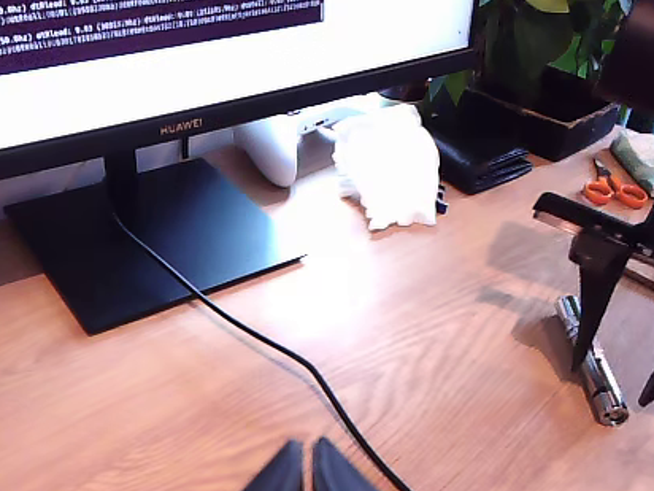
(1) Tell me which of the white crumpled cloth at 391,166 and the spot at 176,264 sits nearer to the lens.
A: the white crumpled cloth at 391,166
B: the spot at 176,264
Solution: B: the spot at 176,264
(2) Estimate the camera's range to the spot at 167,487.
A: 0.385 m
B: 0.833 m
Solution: A: 0.385 m
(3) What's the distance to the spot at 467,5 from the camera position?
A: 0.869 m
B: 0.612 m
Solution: B: 0.612 m
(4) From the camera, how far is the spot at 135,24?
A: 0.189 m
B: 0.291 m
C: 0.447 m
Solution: C: 0.447 m
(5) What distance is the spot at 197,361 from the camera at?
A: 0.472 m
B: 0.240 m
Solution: A: 0.472 m
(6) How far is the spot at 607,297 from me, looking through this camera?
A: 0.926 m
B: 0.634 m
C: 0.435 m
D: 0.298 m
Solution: C: 0.435 m
